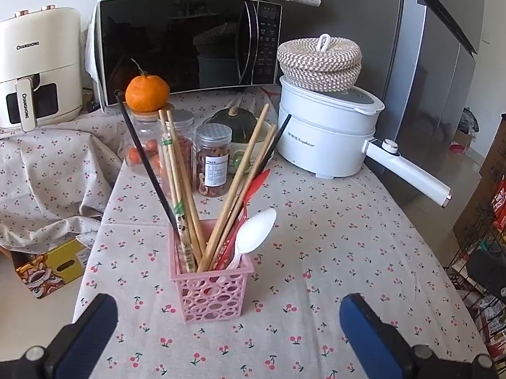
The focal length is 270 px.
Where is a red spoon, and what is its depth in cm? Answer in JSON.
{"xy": [256, 183], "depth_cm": 25.4}
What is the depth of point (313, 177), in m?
0.542
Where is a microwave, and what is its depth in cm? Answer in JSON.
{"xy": [199, 39], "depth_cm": 49.2}
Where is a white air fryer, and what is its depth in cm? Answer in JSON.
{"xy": [34, 48], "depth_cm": 35.0}
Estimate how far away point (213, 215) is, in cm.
43.5
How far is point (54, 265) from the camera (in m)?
0.588
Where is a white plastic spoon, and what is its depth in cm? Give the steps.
Location: (254, 231)
Endpoints: (239, 227), (258, 246)
Apparent size = sqrt((258 - 239)^2 + (246 - 227)^2) = 27 px
Actual size: about 2.5 cm
Distance from the camera = focal length * actual size / apparent size = 270 * 2.5 / 27 = 25.0 cm
